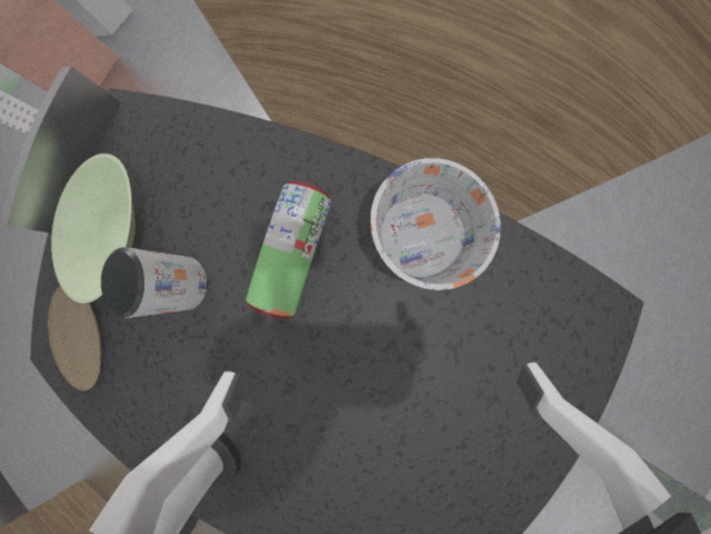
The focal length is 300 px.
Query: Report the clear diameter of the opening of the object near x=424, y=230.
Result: 10.6cm
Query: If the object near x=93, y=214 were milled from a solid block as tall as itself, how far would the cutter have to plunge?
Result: 6.1cm
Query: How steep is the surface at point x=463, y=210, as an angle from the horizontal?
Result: 83°
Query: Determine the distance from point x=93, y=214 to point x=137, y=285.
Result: 27.4cm
